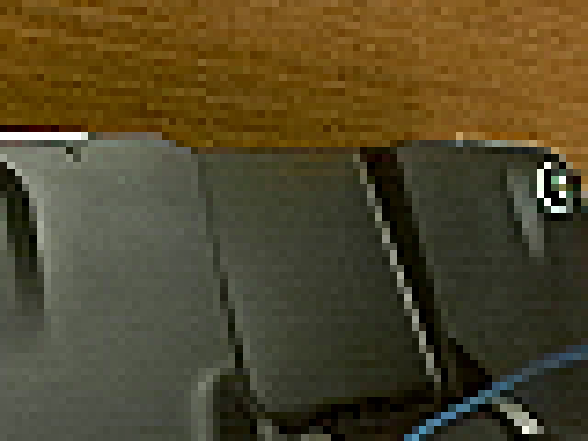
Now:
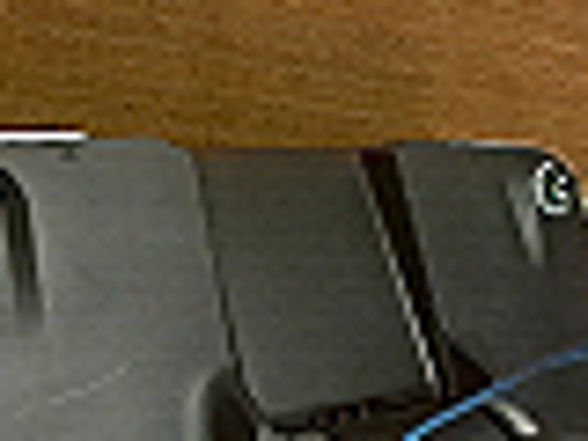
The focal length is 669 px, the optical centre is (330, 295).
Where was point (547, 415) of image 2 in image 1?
[548, 414]
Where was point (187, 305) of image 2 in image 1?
[189, 304]
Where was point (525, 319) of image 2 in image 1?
[527, 318]
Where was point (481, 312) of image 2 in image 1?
[483, 311]
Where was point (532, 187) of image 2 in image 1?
[534, 186]
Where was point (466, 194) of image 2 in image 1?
[468, 194]
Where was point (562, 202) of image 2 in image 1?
[563, 201]
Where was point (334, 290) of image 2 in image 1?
[336, 290]
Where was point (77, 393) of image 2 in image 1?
[80, 392]
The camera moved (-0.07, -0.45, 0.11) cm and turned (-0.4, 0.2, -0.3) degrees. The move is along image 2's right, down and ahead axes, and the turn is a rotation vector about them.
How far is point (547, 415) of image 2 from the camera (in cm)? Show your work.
In image 1: (548, 414)
Lens distortion: small
Without the rotation = (548, 414) rotated by (0.4, -0.2, 0.3) degrees = (545, 410)
Parallax in y = 410 - 415 = -5 px, too small to triangulate
Depth by eye ≈ 59.5 cm
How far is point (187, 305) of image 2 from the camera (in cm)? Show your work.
In image 1: (189, 304)
Lens distortion: small
Without the rotation = (189, 304) rotated by (0.4, -0.2, 0.3) degrees = (187, 299)
Parallax in y = 299 - 305 = -6 px, too small to triangulate
Depth by eye ≈ 47.9 cm
